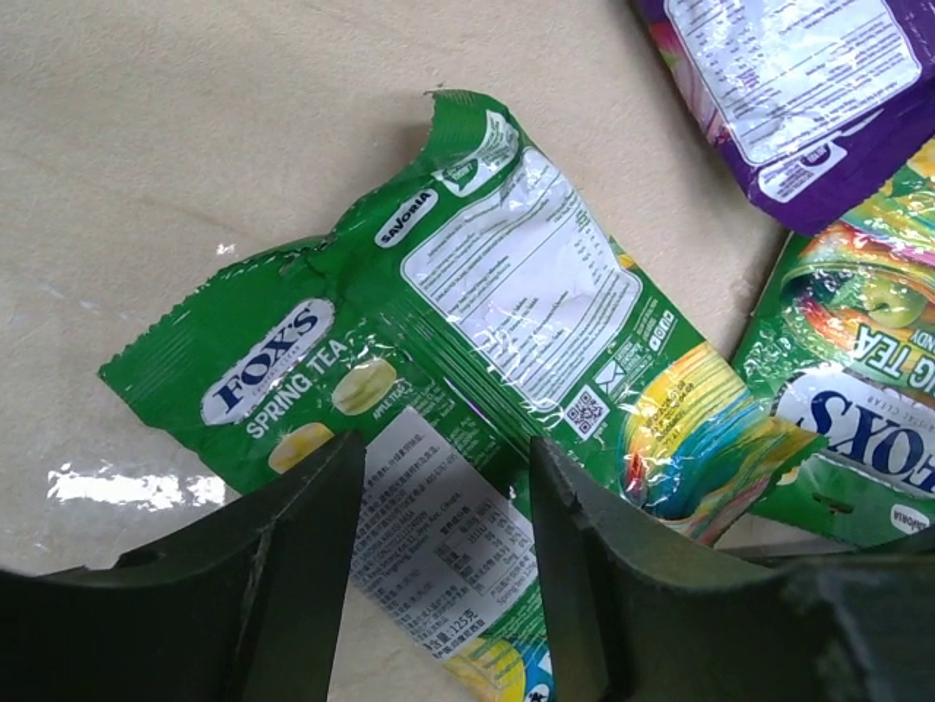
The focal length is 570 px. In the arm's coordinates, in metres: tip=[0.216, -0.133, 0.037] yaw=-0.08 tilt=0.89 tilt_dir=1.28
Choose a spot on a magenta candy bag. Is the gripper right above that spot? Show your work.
Magenta candy bag: pixel (810, 94)
Spot straight below the gripper: (444, 449)
Offset right in the picture ≈ 0.109 m
Offset up in the picture ≈ 0.104 m
Picture right, in the arm's axes = (cos(yaw), sin(yaw)) = (cos(-0.08), sin(-0.08)) = (0.997, -0.080)
Picture up, in the arm's axes = (-sin(yaw), cos(yaw)) = (0.080, 0.997)
Move = offset right * picture right + offset up * picture up = 0.109 * (0.997, -0.080) + 0.104 * (0.080, 0.997) = (0.117, 0.095) m
Goal = tip + move = (0.216, -0.133) + (0.117, 0.095) = (0.333, -0.038) m
Length of the move = sqrt(0.117^2 + 0.095^2) = 0.151 m
Lined up (within 0.02 m)? 0.151 >= 0.02, so no
